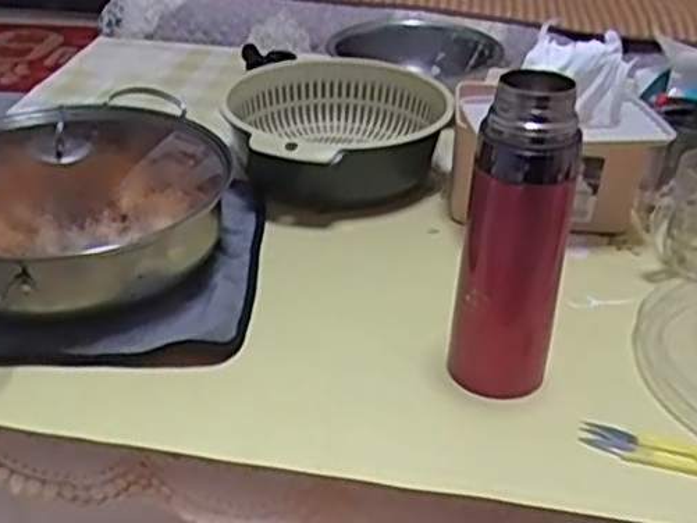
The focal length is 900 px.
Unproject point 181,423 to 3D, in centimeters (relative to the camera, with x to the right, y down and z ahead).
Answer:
(-11.0, 10.7, 59.0)

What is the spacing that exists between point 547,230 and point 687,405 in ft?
0.51

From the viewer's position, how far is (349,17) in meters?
1.60

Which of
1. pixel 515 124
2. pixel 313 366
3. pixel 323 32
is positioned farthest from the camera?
pixel 323 32

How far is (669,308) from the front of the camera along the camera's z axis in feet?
2.38

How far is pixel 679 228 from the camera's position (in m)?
0.75

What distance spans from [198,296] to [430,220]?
250 mm

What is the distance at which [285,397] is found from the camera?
621 mm

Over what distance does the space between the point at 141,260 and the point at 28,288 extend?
0.265 feet

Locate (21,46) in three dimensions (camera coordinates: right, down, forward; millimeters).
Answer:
(-985, -648, 2690)

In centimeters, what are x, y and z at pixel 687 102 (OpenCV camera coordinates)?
(31.2, -14.7, 84.2)

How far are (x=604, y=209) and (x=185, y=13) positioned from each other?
101.1 cm

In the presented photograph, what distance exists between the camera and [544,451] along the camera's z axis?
58.4 centimetres

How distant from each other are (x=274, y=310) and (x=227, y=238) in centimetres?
11.7

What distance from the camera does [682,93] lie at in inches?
33.65

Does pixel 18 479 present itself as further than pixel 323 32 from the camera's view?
No

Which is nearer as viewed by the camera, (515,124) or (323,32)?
(515,124)

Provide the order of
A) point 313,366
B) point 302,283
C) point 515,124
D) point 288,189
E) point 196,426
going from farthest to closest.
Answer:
point 288,189 → point 302,283 → point 313,366 → point 196,426 → point 515,124

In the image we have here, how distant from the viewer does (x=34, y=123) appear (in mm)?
739

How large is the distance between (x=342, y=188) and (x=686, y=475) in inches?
15.44

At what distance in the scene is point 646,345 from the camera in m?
0.65

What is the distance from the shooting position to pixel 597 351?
0.67 meters
